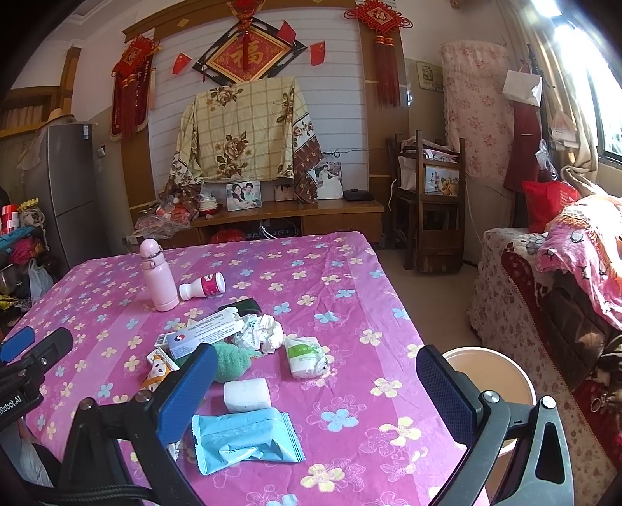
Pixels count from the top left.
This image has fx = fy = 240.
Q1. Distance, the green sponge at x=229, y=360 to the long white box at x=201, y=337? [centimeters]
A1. 5 cm.

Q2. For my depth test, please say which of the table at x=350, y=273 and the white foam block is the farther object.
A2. The table.

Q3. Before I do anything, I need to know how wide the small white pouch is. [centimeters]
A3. 6 cm.

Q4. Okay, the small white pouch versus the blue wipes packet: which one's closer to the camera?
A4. The blue wipes packet.

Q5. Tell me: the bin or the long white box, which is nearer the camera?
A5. The long white box.

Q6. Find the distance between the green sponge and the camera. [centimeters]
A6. 29 cm.

